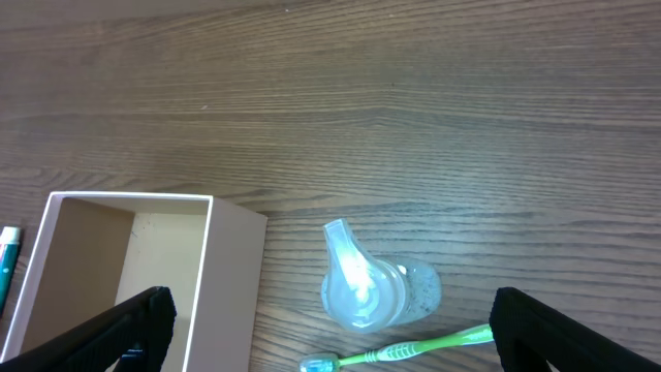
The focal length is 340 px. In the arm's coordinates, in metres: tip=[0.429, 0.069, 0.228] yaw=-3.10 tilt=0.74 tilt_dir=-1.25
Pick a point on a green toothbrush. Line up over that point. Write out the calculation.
Green toothbrush: pixel (403, 352)
Spot straight below the gripper: (389, 288)
Gap right in the image ≈ 0.011 m
Gap up in the image ≈ -0.053 m
Image right, in the arm's axes = (cos(yaw), sin(yaw)) = (cos(-3.10), sin(-3.10)) = (-0.999, -0.042)
Image up, in the arm's axes = (-sin(yaw), cos(yaw)) = (0.042, -0.999)
Move = gap right * image right + gap up * image up = 0.011 * (-0.999, -0.042) + (-0.053) * (0.042, -0.999) = (-0.013, 0.052) m
New position = tip + move = (0.429, 0.069) + (-0.013, 0.052) = (0.416, 0.121) m
Distance to move = sqrt((-0.013)^2 + 0.052^2) = 0.054 m
Lined up already (within 0.02 m)? 0.054 >= 0.02, so no
